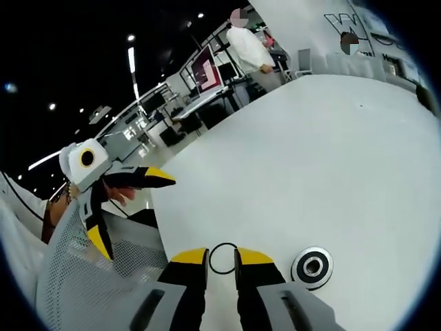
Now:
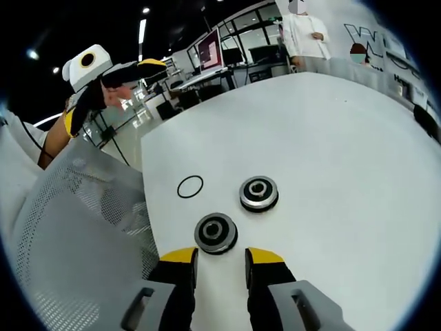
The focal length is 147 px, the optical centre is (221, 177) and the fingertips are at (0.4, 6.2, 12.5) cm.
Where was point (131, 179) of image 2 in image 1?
[143, 236]
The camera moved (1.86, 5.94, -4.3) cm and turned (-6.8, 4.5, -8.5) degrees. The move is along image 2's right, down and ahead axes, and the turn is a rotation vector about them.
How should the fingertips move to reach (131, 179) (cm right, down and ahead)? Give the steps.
In image 1: (143, 236)
Lens distortion: too large to triangulate
Depth ≈ 27.6 cm
Right of the camera ≈ -19.8 cm
Down from the camera ≈ 0.5 cm
From the fingertips = (right, down, depth) − fingertips = (-19.8, 0.5, 27.6) − (0.4, 6.2, 12.5) = (-20.2, -5.7, 15.1) cm
Between the fingers? no
